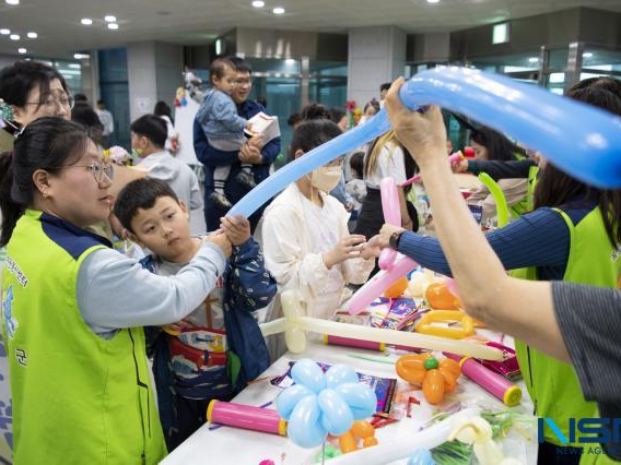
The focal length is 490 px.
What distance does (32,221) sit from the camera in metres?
1.21

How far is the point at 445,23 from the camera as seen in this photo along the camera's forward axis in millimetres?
8358

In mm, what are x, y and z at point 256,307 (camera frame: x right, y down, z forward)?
(-164, 227, 1485)

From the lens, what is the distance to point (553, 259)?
3.80 feet

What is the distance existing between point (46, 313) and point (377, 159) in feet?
7.86

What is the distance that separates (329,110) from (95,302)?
13.0 ft

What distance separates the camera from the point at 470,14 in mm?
7647

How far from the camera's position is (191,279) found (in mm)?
1229

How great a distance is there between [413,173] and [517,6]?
5108mm

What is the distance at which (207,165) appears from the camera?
3.24 metres

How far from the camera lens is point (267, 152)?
10.3 feet

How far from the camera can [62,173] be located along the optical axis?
1227 mm

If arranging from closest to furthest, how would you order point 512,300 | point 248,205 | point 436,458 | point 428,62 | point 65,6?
1. point 512,300
2. point 436,458
3. point 248,205
4. point 65,6
5. point 428,62

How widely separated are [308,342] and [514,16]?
7.76 meters

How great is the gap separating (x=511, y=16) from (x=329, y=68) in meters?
3.65

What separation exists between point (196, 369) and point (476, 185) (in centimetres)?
291

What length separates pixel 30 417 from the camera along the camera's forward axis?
1236mm

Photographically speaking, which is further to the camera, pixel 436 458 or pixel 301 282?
pixel 301 282

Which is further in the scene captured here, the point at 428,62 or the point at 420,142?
the point at 428,62

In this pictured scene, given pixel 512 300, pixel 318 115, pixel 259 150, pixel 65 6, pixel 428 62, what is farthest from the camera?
pixel 428 62

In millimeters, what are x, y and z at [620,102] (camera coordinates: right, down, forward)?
(770, -325, 1200)

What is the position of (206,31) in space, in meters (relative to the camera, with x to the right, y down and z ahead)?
(-2.10, -4.06, 9.86)
